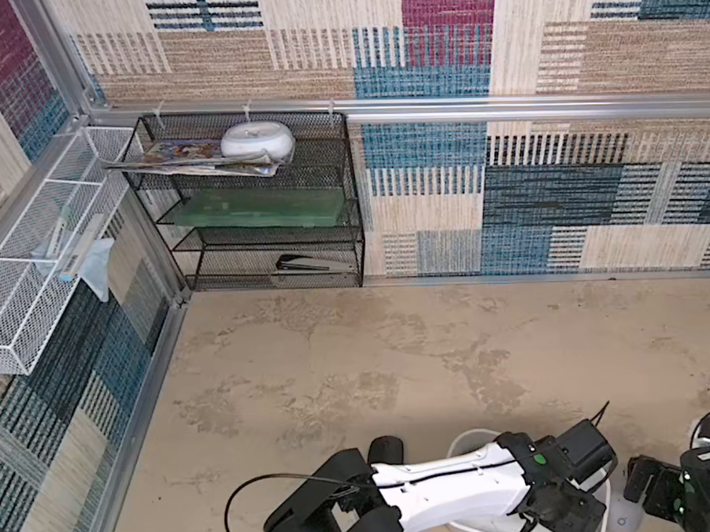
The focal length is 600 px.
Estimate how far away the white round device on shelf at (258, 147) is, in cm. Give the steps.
Real size ≈ 10.8 cm
Opposite edges: (222, 147), (294, 147)
Apparent size = 294 − 222 = 72 px
Distance from the camera = focal length × real size / apparent size = 600 × 10.8 / 72 = 90.0 cm
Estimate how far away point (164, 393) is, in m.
1.067
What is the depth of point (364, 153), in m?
1.046
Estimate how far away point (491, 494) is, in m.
0.590
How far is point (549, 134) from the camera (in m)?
1.025
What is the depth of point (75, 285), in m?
0.762
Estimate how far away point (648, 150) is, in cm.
105.4
